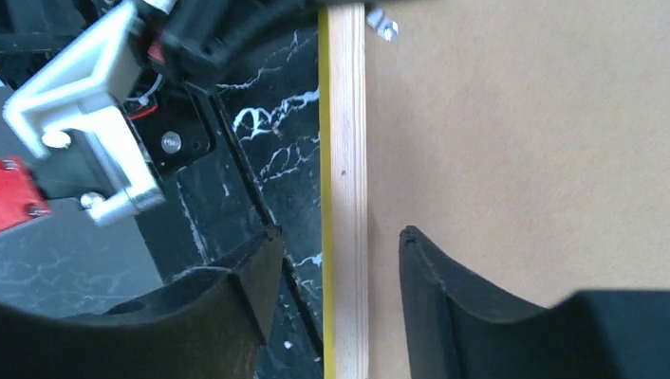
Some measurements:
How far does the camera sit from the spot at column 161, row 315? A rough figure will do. 7 cm
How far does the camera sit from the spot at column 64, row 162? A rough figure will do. 13 cm
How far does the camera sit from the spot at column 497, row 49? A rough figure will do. 21 cm
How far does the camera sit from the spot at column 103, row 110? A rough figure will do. 14 cm
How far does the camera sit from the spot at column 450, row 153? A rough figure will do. 21 cm
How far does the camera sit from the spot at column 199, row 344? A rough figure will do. 7 cm
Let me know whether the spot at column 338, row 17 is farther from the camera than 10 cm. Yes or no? yes
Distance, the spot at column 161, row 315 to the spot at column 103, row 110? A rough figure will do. 9 cm
